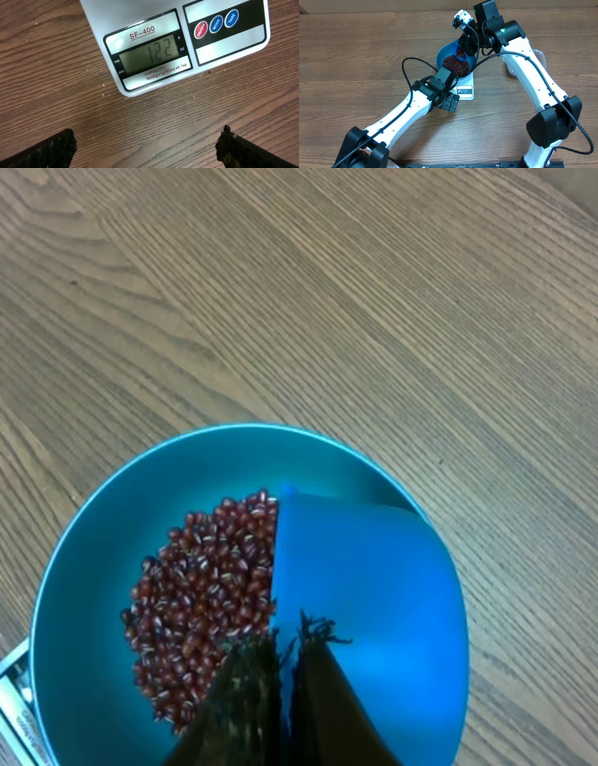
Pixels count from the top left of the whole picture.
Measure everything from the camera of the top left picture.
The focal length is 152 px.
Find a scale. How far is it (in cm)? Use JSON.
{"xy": [139, 17], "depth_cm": 12.8}
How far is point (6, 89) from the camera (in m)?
0.157
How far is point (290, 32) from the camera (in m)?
0.156
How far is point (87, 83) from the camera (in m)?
0.159
